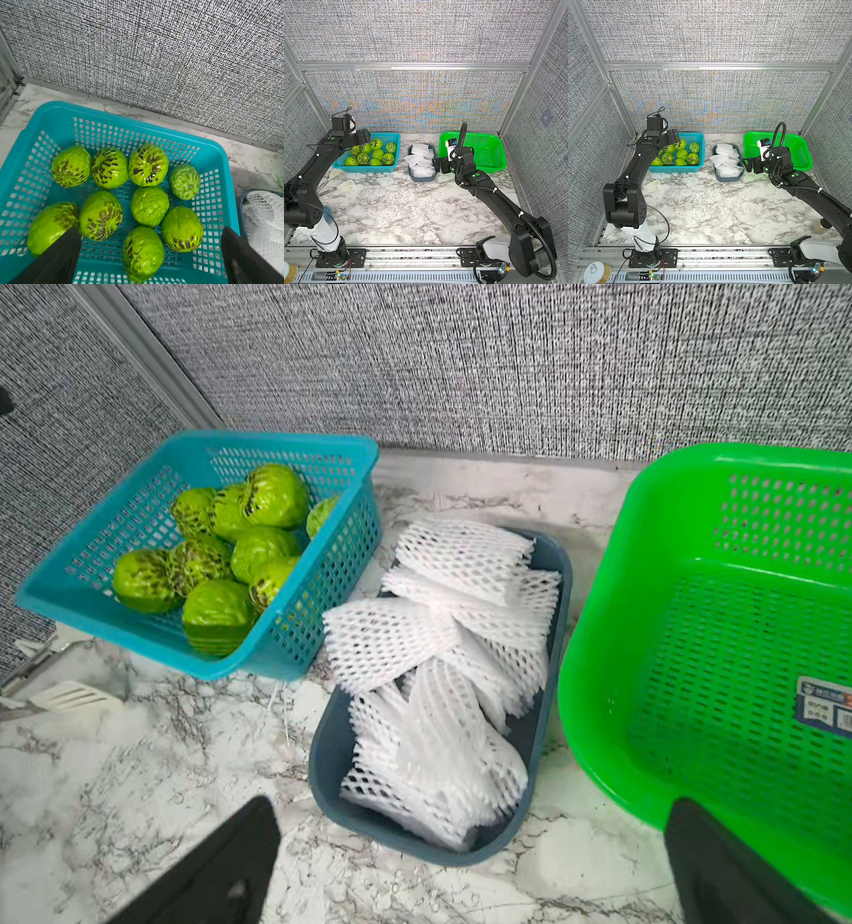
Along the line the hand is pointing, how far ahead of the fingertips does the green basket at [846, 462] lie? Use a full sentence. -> The axial distance from the jaws to the green basket at [846, 462] is 225 millimetres.
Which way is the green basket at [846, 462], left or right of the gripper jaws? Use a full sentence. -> With respect to the fingers, the green basket at [846, 462] is located on the right.
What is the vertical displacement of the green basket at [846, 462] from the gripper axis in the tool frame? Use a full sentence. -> Seen from the wrist camera, the green basket at [846, 462] sits off the gripper axis vertically, at 43 millimetres up.
